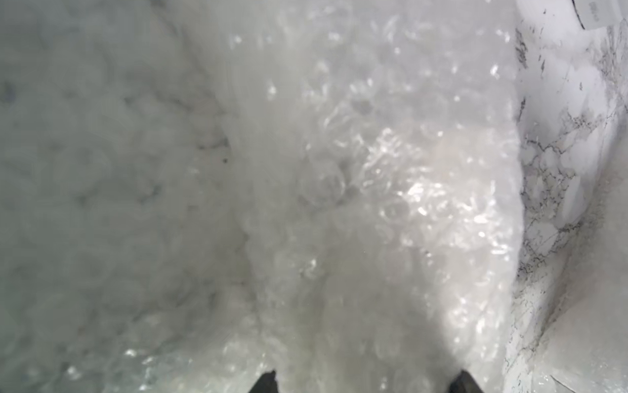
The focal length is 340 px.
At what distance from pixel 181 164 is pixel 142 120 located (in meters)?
0.01

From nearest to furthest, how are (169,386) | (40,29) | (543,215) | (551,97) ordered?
(40,29) < (169,386) < (551,97) < (543,215)

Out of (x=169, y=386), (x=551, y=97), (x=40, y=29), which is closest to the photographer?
(x=40, y=29)

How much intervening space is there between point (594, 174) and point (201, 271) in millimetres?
331

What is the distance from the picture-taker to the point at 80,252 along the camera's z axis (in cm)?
7.9

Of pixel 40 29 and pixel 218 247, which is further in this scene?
pixel 218 247

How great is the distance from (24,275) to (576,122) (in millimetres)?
305

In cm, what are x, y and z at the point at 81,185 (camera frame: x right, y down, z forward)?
(-4.8, -0.2, 7.7)

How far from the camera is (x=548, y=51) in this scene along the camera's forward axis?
0.18 metres

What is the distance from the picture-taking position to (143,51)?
7.8 centimetres

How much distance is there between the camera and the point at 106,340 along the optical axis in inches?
3.33

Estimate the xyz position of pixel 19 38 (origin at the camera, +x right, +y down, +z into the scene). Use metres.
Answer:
(-0.053, -0.027, 0.068)

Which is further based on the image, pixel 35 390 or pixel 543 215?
pixel 543 215

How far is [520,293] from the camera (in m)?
0.23

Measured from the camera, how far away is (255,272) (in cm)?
10.2

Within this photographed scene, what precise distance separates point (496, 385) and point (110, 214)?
11.0cm

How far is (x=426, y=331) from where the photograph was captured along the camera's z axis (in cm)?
8.3

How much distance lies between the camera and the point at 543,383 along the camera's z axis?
11.28 inches

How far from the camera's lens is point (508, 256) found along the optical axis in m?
0.09

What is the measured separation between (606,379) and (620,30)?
10.43 inches

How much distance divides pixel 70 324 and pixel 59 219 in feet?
0.07

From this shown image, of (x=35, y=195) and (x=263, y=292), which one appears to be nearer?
(x=35, y=195)

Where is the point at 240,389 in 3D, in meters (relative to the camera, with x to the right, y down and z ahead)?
(-0.022, 0.055, 0.107)
